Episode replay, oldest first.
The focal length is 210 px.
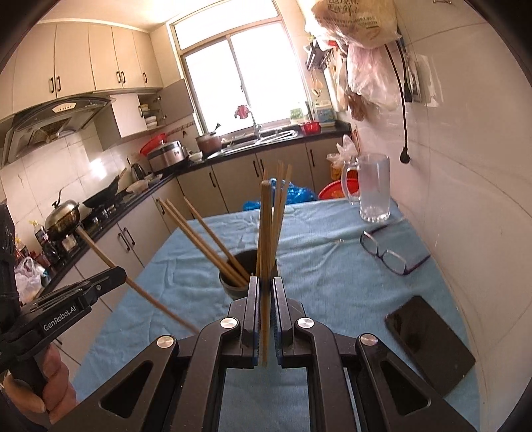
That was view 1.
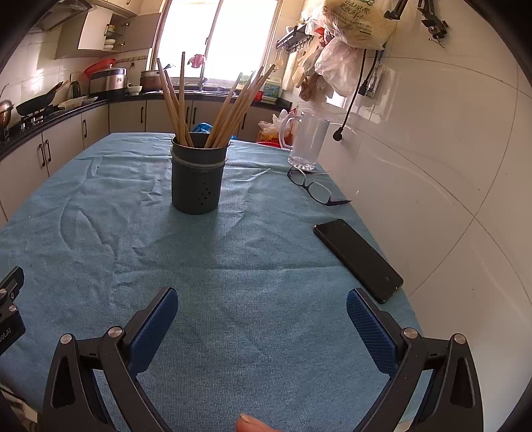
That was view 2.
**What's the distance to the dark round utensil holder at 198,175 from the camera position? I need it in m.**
approx. 0.24m

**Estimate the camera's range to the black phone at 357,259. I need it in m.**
approx. 0.28m

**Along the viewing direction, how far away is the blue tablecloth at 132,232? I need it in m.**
approx. 0.23m

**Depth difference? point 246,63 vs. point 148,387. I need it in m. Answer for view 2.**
approx. 1.37m

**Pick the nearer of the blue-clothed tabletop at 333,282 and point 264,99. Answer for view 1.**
the blue-clothed tabletop at 333,282

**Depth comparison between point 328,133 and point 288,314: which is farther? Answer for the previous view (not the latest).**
point 328,133

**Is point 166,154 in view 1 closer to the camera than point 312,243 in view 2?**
no

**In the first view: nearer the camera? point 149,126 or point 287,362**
point 287,362

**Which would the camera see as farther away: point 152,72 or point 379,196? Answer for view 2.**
point 152,72

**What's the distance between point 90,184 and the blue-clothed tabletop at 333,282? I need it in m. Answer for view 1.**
approx. 1.82m

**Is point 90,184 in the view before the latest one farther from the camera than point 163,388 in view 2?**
yes

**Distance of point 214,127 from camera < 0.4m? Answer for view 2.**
yes

